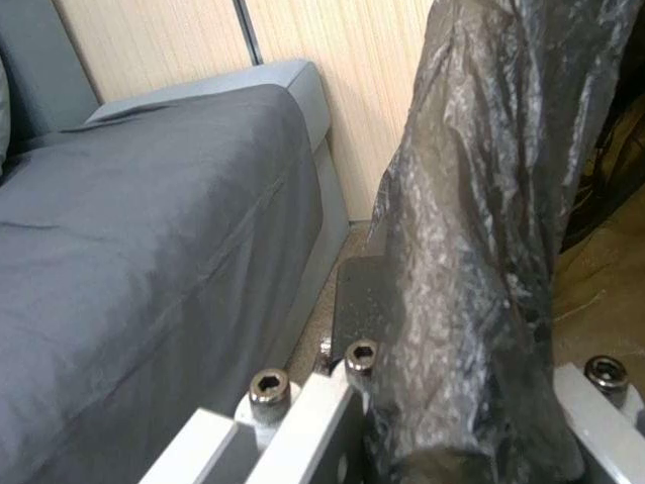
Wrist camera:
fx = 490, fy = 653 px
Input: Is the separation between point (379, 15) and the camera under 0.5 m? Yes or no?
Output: no
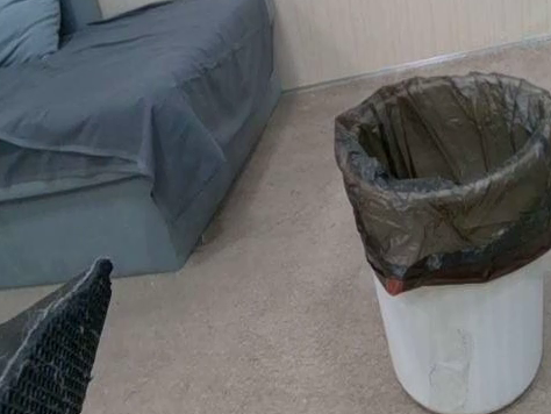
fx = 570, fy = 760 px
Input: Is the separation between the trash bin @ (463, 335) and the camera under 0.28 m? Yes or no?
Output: no
